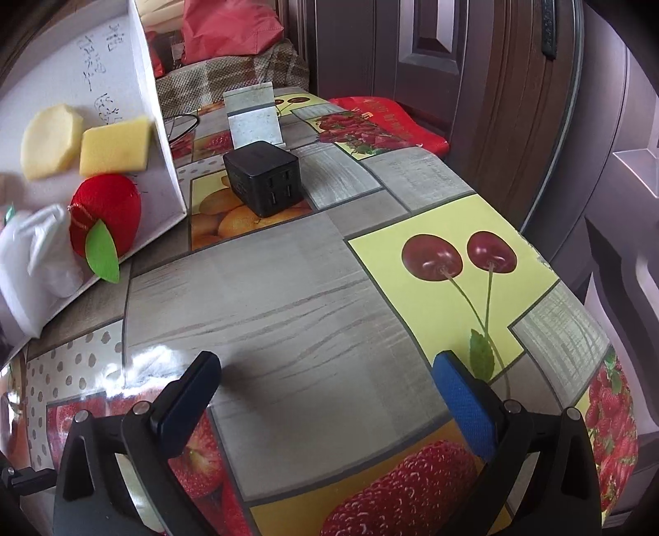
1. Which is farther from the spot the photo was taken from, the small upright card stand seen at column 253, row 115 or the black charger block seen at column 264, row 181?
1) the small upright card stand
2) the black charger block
1
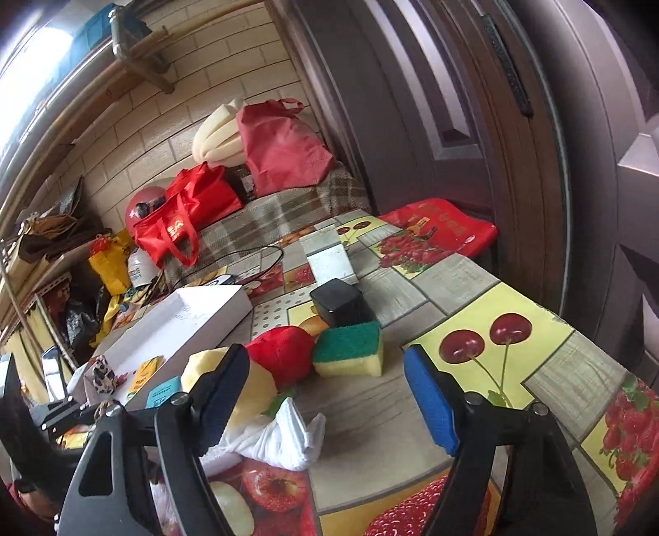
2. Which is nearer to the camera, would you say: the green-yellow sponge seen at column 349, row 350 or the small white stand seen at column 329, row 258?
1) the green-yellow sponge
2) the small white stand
1
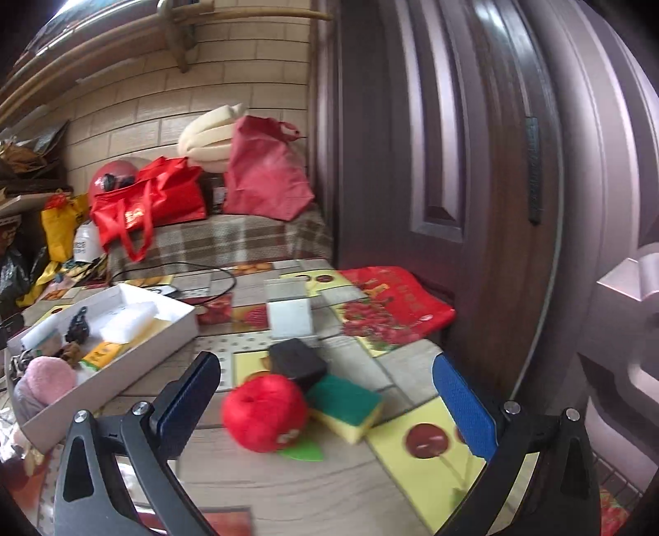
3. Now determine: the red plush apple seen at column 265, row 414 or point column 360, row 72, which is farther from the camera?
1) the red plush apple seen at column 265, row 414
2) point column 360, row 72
2
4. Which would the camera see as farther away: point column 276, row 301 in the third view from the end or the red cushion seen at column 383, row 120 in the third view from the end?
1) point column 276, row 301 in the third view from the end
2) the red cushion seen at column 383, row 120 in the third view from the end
2
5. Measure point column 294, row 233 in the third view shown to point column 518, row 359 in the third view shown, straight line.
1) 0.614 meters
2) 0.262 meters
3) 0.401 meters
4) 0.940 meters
1
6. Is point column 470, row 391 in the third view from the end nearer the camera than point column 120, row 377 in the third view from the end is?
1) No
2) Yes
2
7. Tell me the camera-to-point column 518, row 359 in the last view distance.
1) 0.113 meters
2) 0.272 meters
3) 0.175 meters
2
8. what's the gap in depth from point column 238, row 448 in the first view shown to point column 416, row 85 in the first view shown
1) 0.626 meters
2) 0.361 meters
2
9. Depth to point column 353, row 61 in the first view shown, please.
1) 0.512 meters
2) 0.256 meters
1
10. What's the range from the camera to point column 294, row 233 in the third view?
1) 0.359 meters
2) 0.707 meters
2
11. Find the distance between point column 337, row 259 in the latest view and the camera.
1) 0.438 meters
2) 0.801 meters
2
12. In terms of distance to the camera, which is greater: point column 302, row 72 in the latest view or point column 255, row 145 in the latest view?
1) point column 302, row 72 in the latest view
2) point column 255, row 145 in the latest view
1
